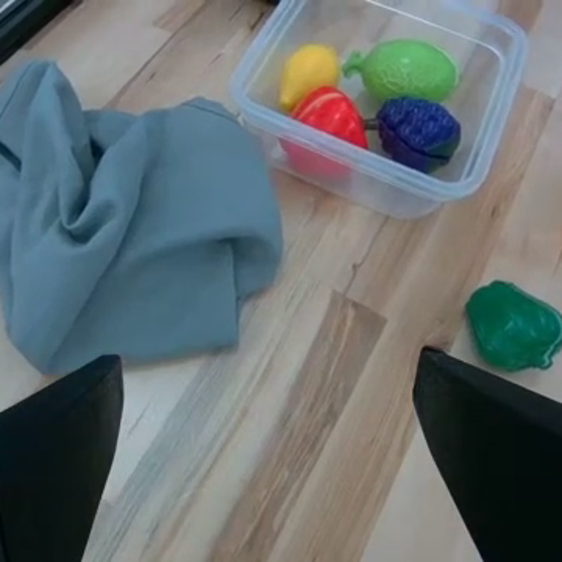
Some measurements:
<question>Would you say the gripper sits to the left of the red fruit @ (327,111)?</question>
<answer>Yes</answer>
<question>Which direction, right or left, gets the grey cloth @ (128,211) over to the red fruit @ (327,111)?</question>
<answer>Right</answer>
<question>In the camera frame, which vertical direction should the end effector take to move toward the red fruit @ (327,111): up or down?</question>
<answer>Up</answer>
